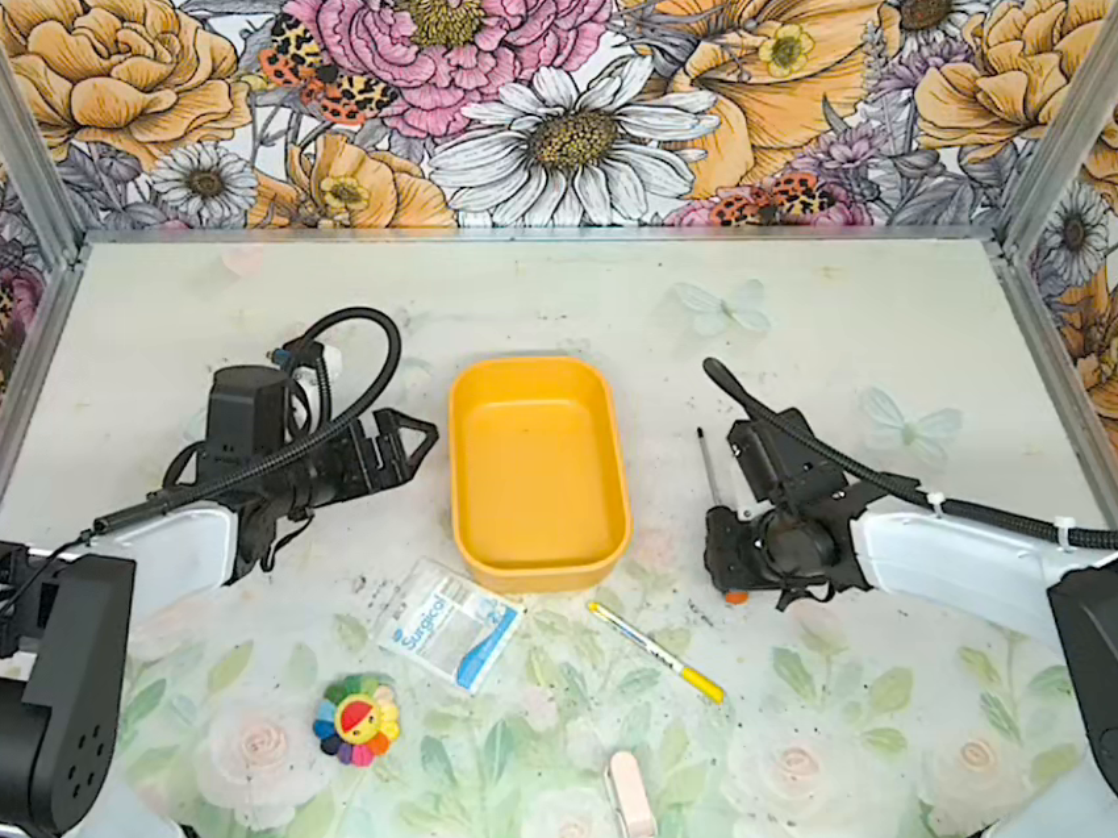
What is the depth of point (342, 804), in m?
0.822
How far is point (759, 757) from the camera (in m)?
0.849
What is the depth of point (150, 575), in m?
0.577
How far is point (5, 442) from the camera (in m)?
1.103
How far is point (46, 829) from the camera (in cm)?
47.4
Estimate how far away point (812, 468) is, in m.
0.762
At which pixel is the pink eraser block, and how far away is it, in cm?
(637, 813), 79.1 cm
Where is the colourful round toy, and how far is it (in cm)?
(358, 718), 84.9 cm
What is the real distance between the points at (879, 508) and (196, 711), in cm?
59.5
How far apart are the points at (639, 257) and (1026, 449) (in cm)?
47.6
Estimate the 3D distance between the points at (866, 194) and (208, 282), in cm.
81.8
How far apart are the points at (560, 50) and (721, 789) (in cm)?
74.0
